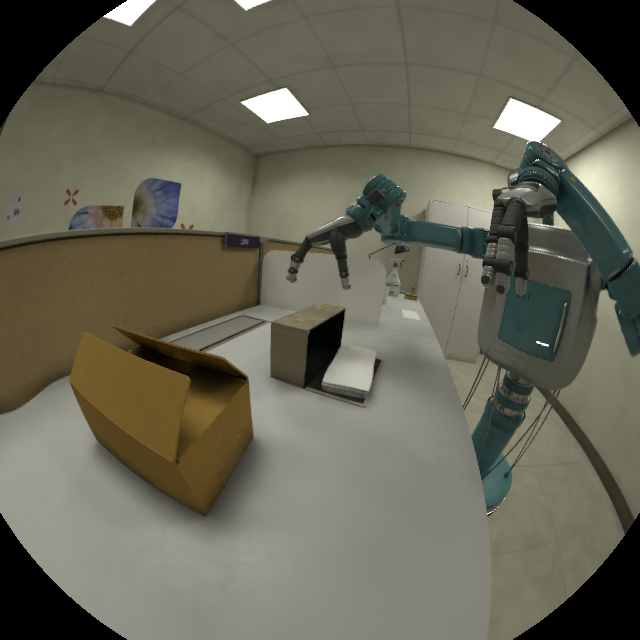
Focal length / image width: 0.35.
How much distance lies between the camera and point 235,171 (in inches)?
108.03

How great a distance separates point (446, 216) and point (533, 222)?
1561mm

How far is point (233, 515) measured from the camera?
0.477 ft

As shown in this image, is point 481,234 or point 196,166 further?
point 196,166

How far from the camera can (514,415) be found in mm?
503

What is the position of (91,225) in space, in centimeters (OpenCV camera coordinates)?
(-208.9, -86.4, 115.4)

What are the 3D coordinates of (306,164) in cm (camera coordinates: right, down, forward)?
(-20.2, -232.6, 280.8)

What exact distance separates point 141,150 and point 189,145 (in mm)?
696

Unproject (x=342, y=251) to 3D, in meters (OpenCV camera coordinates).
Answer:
(0.041, -0.126, 0.399)

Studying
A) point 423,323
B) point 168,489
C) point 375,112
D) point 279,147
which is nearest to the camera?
point 168,489

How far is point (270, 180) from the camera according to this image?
3.059 metres

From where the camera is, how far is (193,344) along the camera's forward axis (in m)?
0.486

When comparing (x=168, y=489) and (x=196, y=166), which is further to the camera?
(x=196, y=166)

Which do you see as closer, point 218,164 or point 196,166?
point 196,166

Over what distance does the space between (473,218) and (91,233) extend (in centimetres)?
284.8

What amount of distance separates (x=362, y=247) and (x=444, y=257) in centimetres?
111.7

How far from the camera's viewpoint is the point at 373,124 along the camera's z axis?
189.6cm

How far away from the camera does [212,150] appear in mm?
2200

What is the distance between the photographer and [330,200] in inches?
111.98

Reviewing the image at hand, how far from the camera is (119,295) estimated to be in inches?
14.37

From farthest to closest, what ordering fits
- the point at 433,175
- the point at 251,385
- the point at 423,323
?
the point at 433,175 > the point at 423,323 > the point at 251,385

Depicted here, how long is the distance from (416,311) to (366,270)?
1.729 ft

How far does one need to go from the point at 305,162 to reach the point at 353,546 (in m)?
3.718
